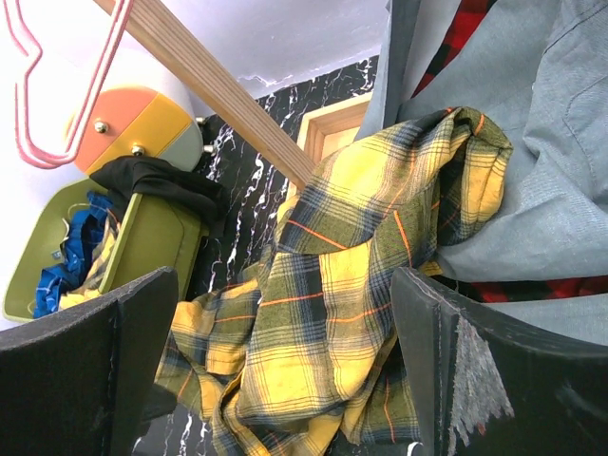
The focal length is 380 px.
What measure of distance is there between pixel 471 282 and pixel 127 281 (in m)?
0.459

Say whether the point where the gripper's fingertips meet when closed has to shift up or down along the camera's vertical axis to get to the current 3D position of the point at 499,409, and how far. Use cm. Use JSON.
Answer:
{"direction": "down", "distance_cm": 1.8}

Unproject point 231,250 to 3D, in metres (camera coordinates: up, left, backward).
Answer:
(-0.033, 0.127, -0.648)

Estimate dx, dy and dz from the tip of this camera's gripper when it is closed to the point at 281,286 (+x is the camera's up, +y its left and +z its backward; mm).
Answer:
(-31, 12, -176)

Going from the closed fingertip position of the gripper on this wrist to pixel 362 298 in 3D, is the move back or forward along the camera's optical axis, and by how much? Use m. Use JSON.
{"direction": "forward", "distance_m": 0.143}

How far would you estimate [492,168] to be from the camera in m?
0.263

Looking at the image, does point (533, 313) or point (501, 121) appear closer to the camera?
point (533, 313)

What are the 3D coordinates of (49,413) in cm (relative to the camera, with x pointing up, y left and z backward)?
(-3.6, 5.0, -7.3)

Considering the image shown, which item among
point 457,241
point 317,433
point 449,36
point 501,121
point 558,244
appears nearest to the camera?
point 558,244

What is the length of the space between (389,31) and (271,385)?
0.337 metres

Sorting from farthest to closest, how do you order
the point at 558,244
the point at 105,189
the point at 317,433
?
the point at 105,189
the point at 317,433
the point at 558,244

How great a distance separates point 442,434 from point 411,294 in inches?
1.64

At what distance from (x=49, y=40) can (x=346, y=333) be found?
898 millimetres

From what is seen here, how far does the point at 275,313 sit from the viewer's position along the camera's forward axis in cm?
32.7

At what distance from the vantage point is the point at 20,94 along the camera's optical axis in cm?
23.5

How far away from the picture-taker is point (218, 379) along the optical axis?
1.580 feet

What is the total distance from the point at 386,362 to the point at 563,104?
28.5 centimetres

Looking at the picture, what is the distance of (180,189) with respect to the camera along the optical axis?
603 millimetres

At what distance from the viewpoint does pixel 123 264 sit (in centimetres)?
53.7

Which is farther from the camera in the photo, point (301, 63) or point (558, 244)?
point (301, 63)

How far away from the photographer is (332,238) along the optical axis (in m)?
0.323

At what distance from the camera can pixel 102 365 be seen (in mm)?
92

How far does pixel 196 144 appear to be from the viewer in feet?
2.459

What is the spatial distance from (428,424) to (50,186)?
2.992 ft

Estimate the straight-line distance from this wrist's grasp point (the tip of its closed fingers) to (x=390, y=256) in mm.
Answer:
140

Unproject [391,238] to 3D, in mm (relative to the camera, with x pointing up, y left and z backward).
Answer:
(-5, -63, -270)

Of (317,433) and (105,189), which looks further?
(105,189)
